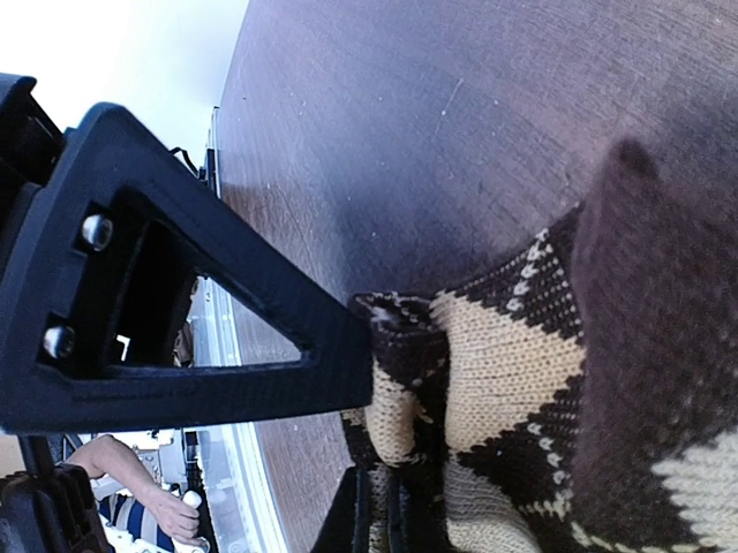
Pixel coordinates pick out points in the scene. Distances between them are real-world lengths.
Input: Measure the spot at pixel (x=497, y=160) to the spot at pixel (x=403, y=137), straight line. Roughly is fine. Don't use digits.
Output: Four centimetres.
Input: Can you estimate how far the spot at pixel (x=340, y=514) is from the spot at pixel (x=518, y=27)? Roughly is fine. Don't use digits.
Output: Eleven centimetres.
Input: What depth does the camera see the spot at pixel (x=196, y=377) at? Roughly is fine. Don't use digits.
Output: Six centimetres.
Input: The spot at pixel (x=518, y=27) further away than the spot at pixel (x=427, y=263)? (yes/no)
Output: No.
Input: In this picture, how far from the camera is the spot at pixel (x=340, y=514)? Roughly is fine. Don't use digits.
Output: Seven centimetres.
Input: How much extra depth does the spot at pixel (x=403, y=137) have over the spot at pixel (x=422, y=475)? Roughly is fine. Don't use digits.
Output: Three centimetres.
